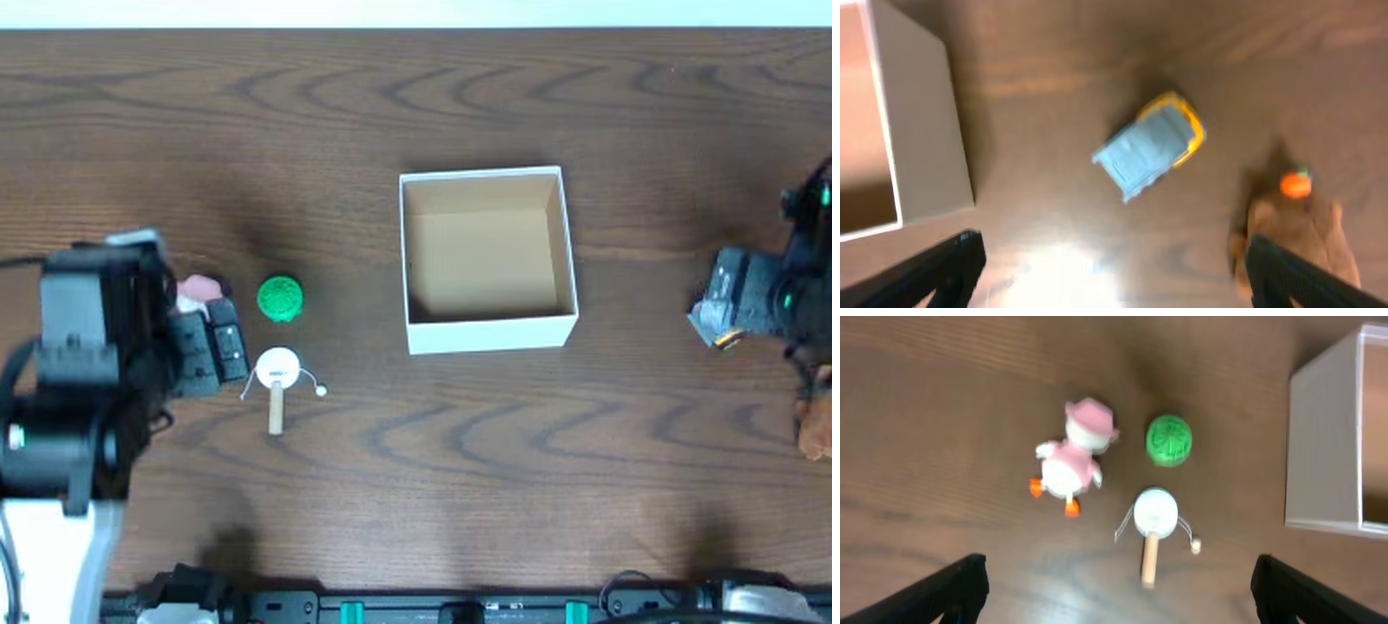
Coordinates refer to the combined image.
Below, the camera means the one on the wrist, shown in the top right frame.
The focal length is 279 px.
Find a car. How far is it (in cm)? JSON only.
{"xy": [1150, 145], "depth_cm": 22.3}
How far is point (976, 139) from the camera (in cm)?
30.2
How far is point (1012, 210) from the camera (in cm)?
29.8
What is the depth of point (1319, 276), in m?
0.066
